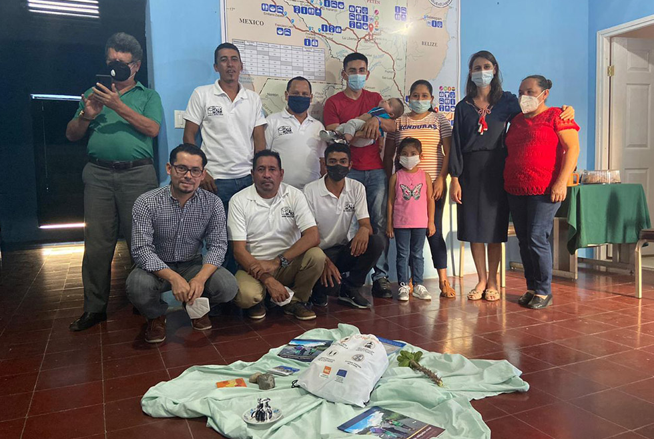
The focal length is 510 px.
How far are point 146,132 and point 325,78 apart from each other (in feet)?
5.03

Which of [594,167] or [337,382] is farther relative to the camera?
[594,167]

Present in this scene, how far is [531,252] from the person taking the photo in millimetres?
3318

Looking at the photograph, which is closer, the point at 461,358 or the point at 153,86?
the point at 461,358

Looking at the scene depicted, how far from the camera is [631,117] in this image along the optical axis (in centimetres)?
501

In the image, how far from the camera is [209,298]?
2882 millimetres

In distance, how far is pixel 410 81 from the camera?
4258 millimetres

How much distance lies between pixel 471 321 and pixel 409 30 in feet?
8.20

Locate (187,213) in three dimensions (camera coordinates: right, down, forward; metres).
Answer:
(-0.77, -0.03, 2.80)

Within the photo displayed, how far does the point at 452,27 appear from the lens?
4401 millimetres

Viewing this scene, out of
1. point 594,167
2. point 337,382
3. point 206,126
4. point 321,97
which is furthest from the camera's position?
point 594,167

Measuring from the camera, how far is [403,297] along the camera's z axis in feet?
11.5

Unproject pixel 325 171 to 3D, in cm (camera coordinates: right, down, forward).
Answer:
(-1, -33, 357)

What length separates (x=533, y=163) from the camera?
318cm

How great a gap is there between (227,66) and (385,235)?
1554 millimetres

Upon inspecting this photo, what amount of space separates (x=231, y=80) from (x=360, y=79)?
89cm

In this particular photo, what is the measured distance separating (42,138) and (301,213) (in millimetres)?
6479

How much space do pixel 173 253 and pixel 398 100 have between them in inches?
79.1

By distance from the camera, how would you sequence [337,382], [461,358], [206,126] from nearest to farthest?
[337,382], [461,358], [206,126]

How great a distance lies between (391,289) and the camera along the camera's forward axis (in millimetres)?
3877

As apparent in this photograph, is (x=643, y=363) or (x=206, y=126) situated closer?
(x=643, y=363)

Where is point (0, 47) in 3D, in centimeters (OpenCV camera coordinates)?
(-458, -241, 718)

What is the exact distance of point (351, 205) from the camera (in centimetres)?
342
